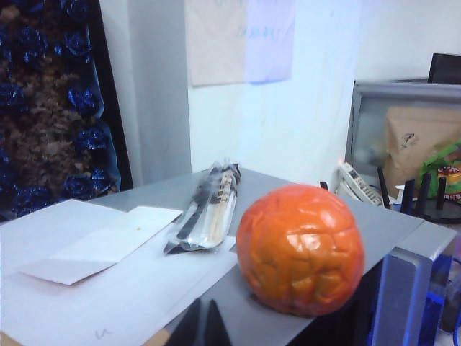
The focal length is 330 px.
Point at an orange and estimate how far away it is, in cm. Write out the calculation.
Location: (300, 249)
Opposite edges: (277, 189), (323, 314)
Span in the image = √((323 − 277)² + (314 − 189)²) = 133 px
Physical span ≈ 7.4 cm
Distance from the camera = focal length × physical span ÷ span in the image = 330 × 7.4 ÷ 133 = 18.4 cm
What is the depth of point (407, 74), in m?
1.511
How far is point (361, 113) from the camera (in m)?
1.138
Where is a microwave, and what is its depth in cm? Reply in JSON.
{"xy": [400, 295], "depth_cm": 27.7}
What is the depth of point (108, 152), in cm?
54.4
